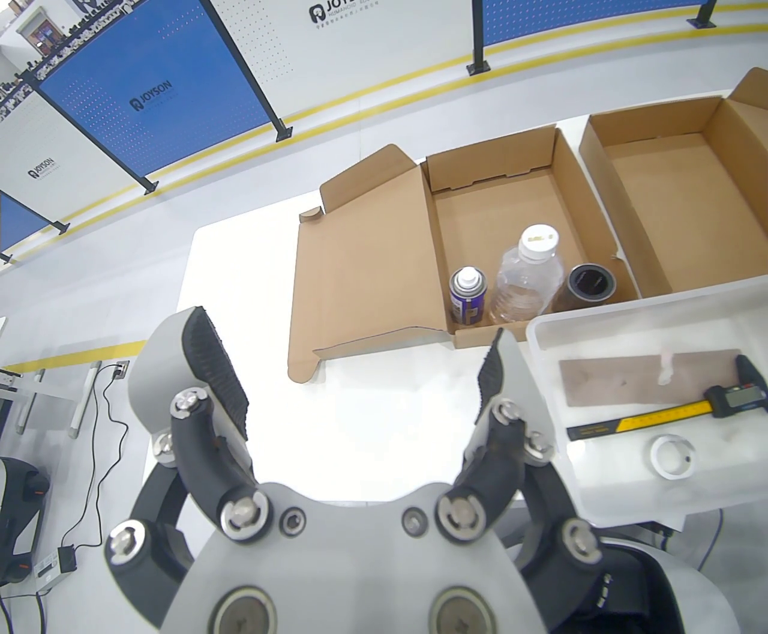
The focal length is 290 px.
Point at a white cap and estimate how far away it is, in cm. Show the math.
Position in the image: (540, 241)
Edge pixels: (519, 239), (557, 245)
Span in pixels = √((557 - 519)² + (245 - 239)²) = 38 px
Real span ≈ 3.1 cm
Depth = focal length × real span / span in pixels = 290 × 3.1 / 38 = 23.7 cm
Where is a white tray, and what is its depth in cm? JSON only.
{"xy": [620, 489], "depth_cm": 30.1}
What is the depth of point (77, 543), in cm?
134.0
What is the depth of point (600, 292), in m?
0.326
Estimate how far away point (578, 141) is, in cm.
48.0
